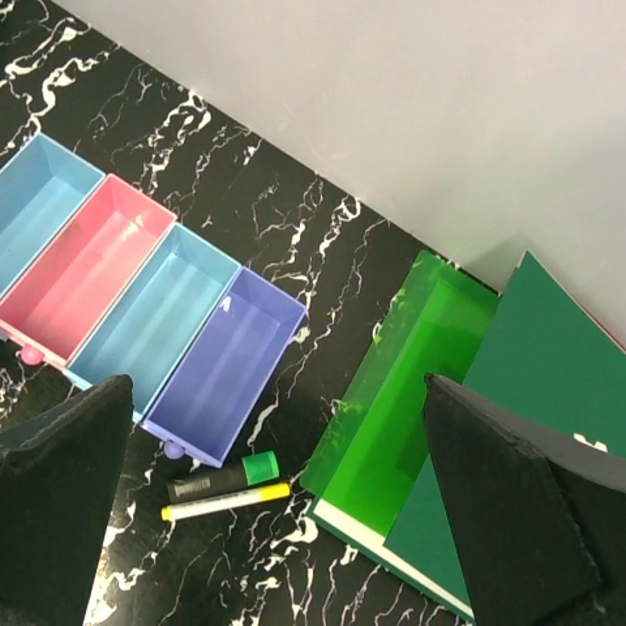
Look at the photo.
If a crop mistakenly cut the pink bin at column 60, row 299 out of the photo, which half was removed, right or left?
Answer: Left
For the shortest reach from an image edge to the pink bin at column 60, row 299, should the arm enter from the left or right edge?
Answer: Left
